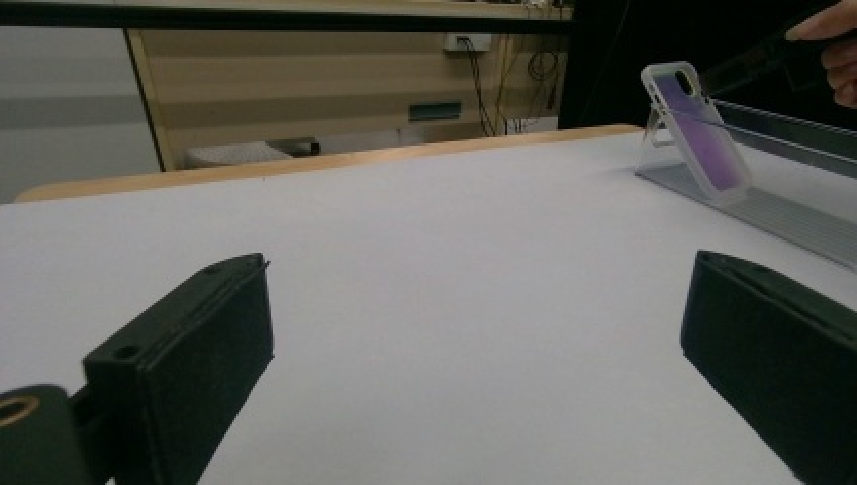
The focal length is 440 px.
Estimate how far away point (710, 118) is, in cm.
43.5
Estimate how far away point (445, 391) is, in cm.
20.1
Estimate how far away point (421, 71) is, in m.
1.501
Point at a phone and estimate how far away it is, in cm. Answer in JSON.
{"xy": [686, 108], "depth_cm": 43.1}
